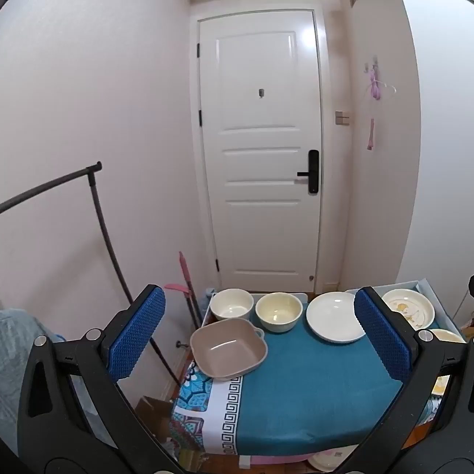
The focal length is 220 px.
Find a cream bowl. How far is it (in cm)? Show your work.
Position in the image: (279, 312)
Opposite edges: (255, 312), (302, 312)
Span in the image = 302 - 255 = 47 px
Physical span ~ 11.1 cm
Distance = focal length * physical span / span in the image = 220 * 11.1 / 47 = 52.0 cm
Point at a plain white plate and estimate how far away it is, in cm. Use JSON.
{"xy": [333, 321], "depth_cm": 49.5}
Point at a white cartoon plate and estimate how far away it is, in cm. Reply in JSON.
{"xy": [408, 308], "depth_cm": 46.4}
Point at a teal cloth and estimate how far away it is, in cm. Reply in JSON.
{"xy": [308, 383], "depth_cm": 35.2}
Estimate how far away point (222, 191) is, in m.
1.25
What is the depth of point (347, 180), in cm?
114.1
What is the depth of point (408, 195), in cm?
55.0
